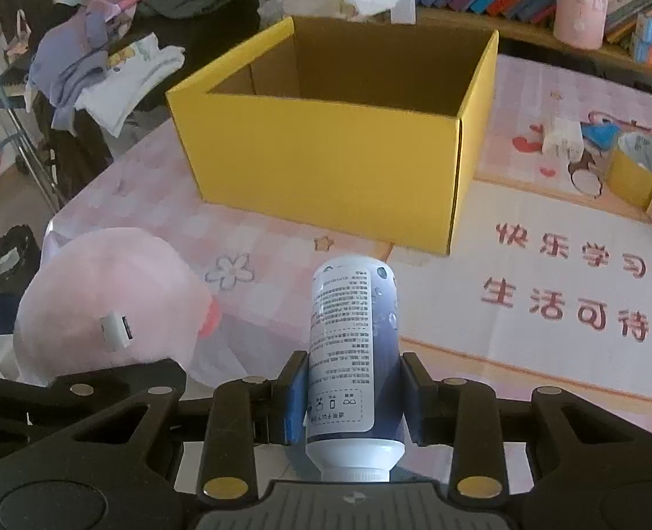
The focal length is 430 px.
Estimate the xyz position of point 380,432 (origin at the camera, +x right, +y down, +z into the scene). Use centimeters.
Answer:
(1.5, 4.7, 11.4)

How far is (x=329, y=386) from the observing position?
0.404ft

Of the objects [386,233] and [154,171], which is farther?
[154,171]

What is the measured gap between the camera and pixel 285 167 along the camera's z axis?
12.99 inches

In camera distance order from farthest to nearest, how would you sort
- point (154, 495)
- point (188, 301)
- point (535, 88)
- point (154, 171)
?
point (535, 88) → point (154, 171) → point (188, 301) → point (154, 495)

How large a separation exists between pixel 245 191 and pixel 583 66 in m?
0.656

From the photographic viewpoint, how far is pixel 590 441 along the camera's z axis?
0.220 feet

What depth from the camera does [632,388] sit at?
22.7 cm

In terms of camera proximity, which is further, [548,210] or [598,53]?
[598,53]

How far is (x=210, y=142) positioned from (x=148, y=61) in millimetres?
470

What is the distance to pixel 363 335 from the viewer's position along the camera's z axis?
131 millimetres

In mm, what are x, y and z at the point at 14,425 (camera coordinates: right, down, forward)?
(-73, 37, 77)

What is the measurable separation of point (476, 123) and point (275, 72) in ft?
0.809

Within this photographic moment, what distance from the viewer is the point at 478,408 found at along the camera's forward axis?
0.261ft

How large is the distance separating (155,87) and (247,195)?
429 mm

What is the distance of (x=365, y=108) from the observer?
0.260 meters

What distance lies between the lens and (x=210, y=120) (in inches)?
12.84

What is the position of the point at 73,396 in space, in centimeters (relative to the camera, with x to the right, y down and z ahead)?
(-6.9, 3.5, 9.9)

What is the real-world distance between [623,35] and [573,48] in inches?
4.57

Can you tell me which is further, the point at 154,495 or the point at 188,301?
the point at 188,301

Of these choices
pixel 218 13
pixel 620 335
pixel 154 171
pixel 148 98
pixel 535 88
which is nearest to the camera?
pixel 620 335

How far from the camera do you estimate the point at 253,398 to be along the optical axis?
0.315 feet

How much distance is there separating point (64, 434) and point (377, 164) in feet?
0.850
